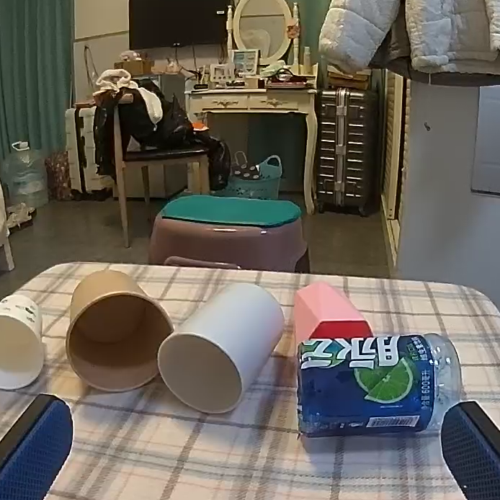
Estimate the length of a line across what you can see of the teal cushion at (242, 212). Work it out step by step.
Actual size ≈ 31.1 cm
Endpoints: (164, 207), (300, 216)
Size in the image = √((300 - 164)² + (216 - 207)²) = 136 px
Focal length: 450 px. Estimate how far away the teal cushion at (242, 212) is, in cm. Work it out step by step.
Depth = focal length × actual size / size in the image = 450 × 31.1 / 136 = 102.9 cm
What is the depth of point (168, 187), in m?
2.844
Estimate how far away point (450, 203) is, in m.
1.251
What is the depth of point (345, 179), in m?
2.427
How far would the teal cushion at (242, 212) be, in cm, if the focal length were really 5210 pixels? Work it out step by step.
Depth = focal length × actual size / size in the image = 5210 × 31.1 / 136 = 1191.4 cm
